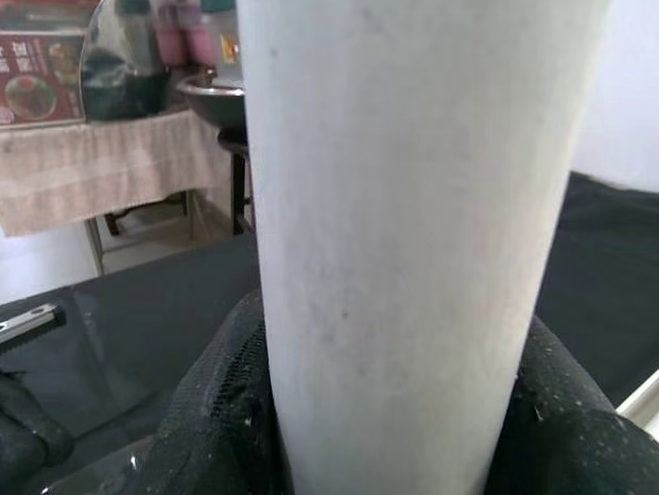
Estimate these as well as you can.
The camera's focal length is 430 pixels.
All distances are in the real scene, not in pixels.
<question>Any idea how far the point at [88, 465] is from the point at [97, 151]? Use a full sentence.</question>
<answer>The vector from the point at [88, 465] to the point at [97, 151] has a length of 78 centimeters.</answer>
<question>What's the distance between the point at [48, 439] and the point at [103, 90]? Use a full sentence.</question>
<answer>The Euclidean distance from the point at [48, 439] to the point at [103, 90] measures 85 centimeters.</answer>
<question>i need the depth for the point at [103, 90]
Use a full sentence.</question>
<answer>The point at [103, 90] appears at a camera distance of 84 centimeters.</answer>
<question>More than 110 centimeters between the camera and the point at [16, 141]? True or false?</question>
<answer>False</answer>
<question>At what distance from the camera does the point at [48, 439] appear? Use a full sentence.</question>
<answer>The point at [48, 439] is at a depth of 16 centimeters.</answer>
